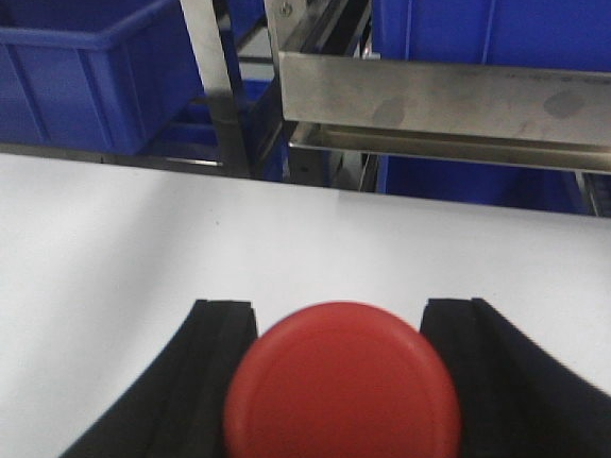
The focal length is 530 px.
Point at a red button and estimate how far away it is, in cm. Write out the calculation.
Pixel: (343, 389)
Edges: (231, 386), (453, 386)
Apparent span = 453 - 231 = 222 px
Actual span ≈ 3.7 cm
Distance from the camera = focal length * actual span / apparent span = 530 * 3.7 / 222 = 8.8 cm
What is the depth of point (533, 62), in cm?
46.0
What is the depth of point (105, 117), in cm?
69.9
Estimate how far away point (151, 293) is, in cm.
52.2
